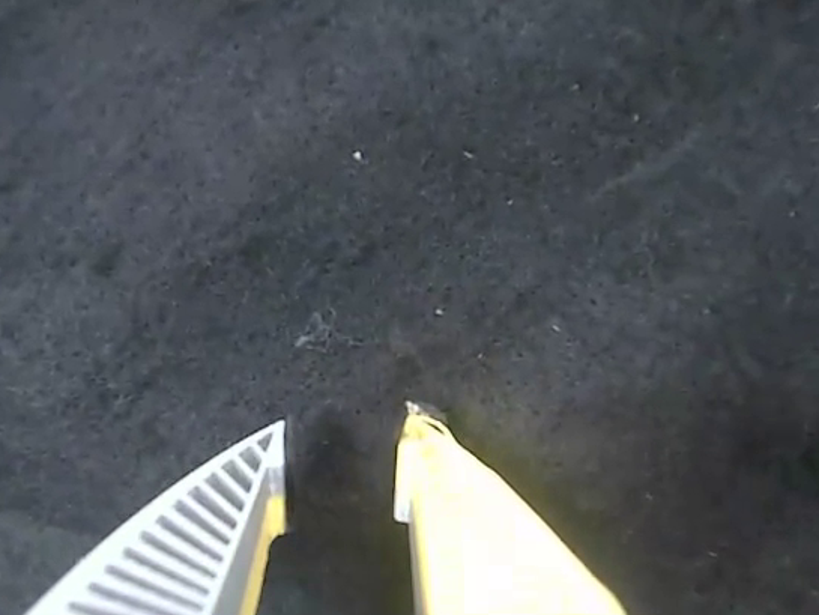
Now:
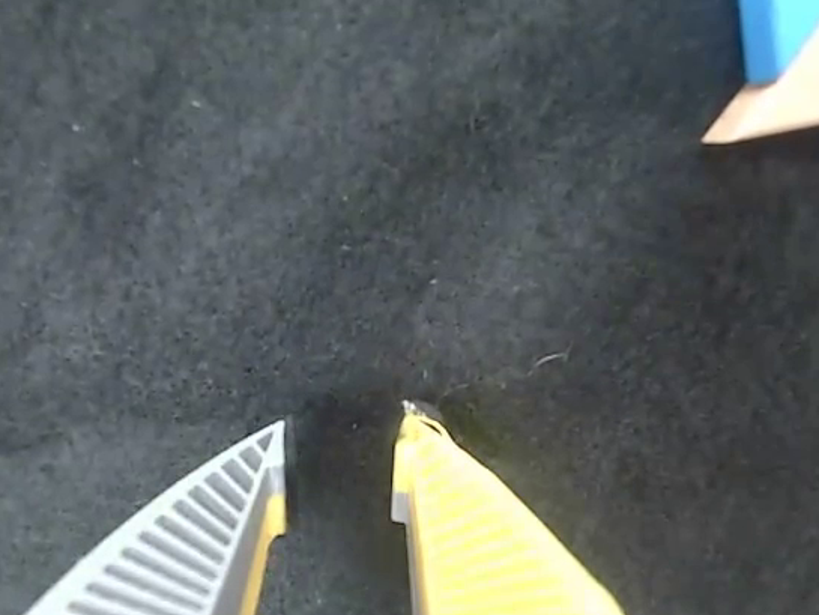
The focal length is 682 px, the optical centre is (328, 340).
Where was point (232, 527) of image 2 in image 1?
on the gripper
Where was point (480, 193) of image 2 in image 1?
[777, 487]
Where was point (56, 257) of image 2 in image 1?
[372, 412]
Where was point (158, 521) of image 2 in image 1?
on the gripper
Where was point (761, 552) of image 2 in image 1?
out of view
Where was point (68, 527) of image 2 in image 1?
out of view
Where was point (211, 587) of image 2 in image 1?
on the gripper
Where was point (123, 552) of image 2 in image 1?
on the gripper
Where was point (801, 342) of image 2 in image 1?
out of view
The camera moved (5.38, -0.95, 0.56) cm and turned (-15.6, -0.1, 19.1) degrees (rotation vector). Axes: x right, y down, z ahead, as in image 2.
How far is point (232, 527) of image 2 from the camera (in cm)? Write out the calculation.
Match in image 1: it moves with the camera, so can't triangulate
Depth by eye ≈ 9.7 cm
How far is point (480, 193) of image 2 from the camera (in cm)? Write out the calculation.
Match in image 1: (777, 487)
Lens distortion: small
Corrected for the turn = (777, 487) rotated by (15.6, 0.1, -19.1) degrees = (775, 146)
Disparity in x = 775 - 480 = 295 px
Pixels from centre = 775 - 328 = 447 px
Depth = (focal length * move right - pixels from centre * move ahead) / disparity = (682 * 5.38 - 447 * 0.56) / 295 = (3669.16 - 250.32) / 295 = 3418.84 / 295 = 11.6 cm
